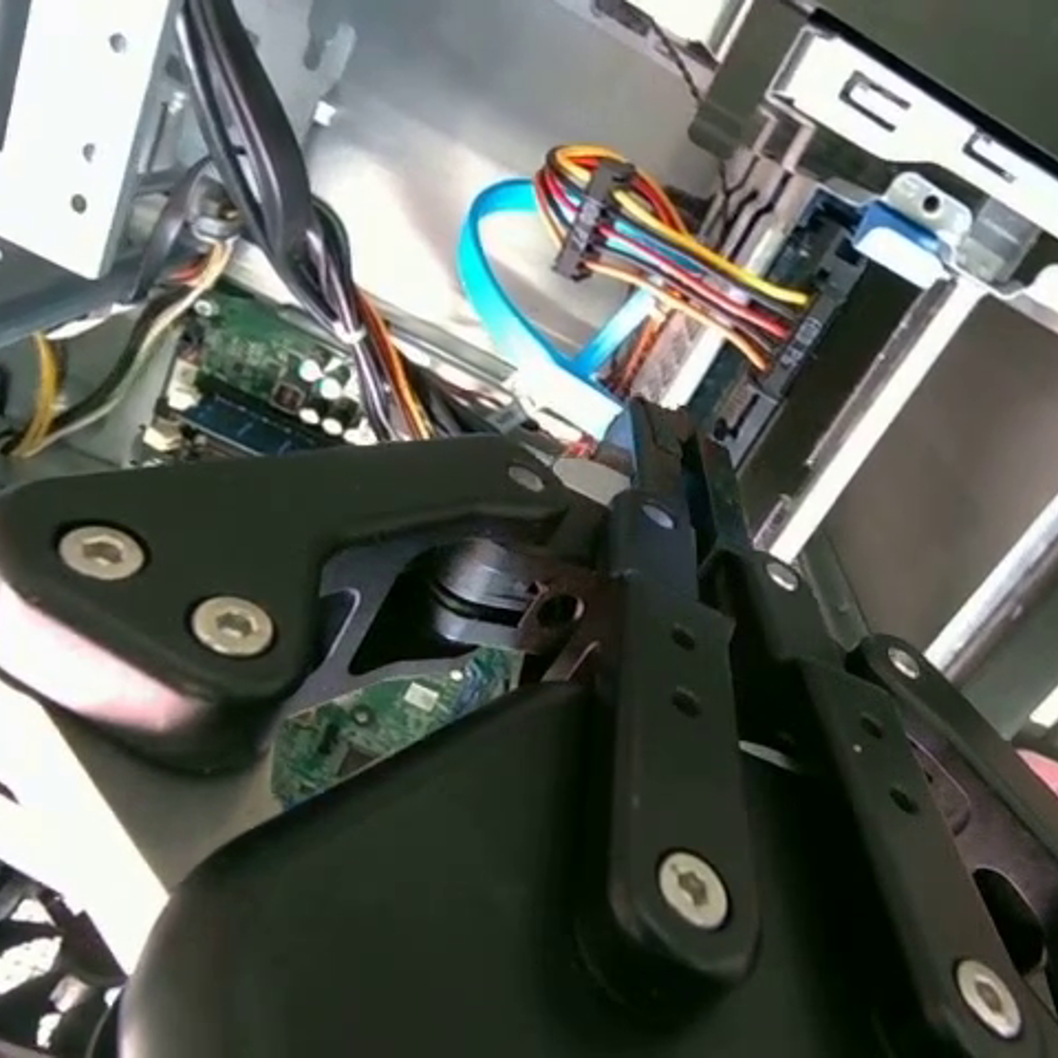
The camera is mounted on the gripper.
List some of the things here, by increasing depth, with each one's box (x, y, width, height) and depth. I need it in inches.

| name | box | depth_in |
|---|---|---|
| multicolored power cable | [533, 145, 276, 225] | 7.0 |
| black cable bundle | [176, 0, 221, 439] | 7.8 |
| green circuit board | [198, 295, 135, 115] | 12.9 |
| green circuit board | [273, 648, 247, 159] | 16.2 |

